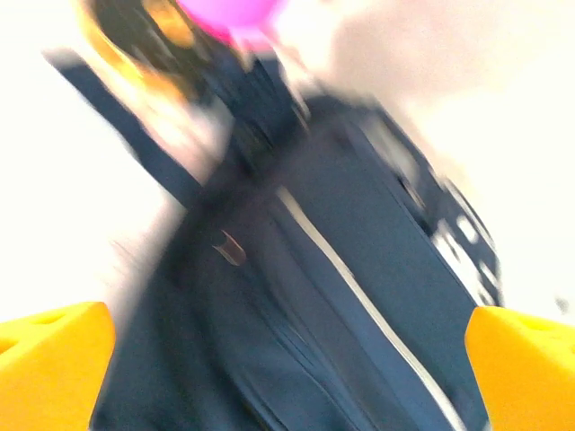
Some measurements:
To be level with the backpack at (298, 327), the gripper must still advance 91 mm.
